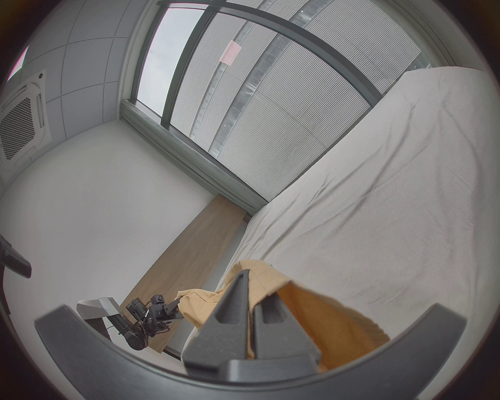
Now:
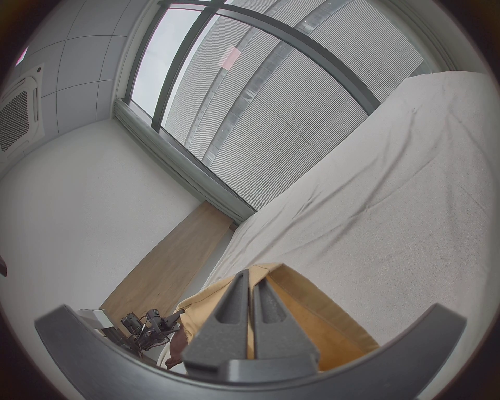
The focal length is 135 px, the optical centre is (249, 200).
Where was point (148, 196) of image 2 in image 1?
[163, 192]
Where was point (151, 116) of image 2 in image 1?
[159, 114]
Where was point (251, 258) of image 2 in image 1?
[271, 243]
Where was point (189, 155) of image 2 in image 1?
[201, 150]
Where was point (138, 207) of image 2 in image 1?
[155, 203]
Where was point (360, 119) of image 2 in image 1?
[363, 110]
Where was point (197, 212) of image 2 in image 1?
[212, 205]
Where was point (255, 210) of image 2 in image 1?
[267, 201]
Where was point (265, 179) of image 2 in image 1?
[276, 170]
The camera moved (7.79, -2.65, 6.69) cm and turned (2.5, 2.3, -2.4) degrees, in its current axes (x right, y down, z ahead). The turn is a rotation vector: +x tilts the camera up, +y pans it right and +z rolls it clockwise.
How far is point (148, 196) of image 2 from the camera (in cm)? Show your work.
Same point in image 1: (163, 192)
Lens distortion: too large to triangulate
Depth by eye ≈ 114.2 cm
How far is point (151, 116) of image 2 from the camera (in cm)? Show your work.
Same point in image 1: (159, 114)
Lens distortion: too large to triangulate
Depth by eye ≈ 134.6 cm
